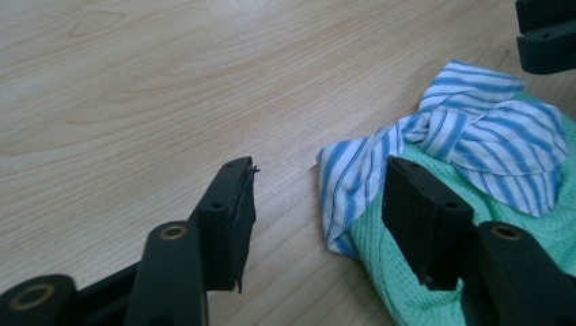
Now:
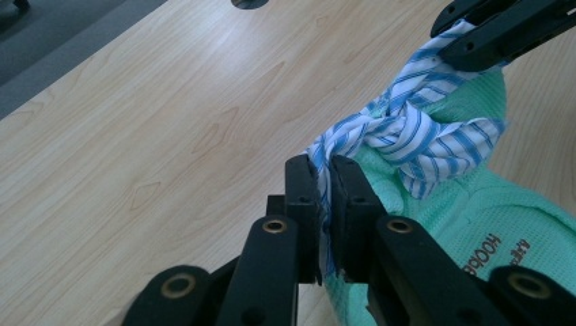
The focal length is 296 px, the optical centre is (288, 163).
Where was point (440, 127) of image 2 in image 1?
moved
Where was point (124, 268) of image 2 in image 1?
[34, 104]
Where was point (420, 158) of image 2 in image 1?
moved
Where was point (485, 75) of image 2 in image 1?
moved
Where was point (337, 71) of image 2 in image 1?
out of view
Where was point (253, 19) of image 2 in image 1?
out of view
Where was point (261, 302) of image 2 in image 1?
on the gripper
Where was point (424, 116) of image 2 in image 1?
moved
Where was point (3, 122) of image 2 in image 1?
out of view
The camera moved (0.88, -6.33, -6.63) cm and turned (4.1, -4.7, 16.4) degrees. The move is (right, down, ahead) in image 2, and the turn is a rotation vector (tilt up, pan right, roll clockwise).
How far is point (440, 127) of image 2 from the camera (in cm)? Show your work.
Same point in image 1: it moved, so can't triangulate
Depth ≈ 10.7 cm
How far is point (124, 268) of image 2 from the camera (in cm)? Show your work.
Same point in image 1: (34, 104)
Lens distortion: small
Corrected for the turn = (34, 104) rotated by (-4.1, 4.7, -16.4) degrees = (71, 194)
Shift in y = 194 - 268 = -74 px
Pixels from centre = 194 - 163 = 31 px
Depth = (focal length · move down - pixels from centre · move ahead) / shift = (296 · (-6.33) - 31 · (-6.63)) / (-74) = (-1873.68 - (-205.53)) / (-74) = -1668.15 / (-74) = 22.5 cm
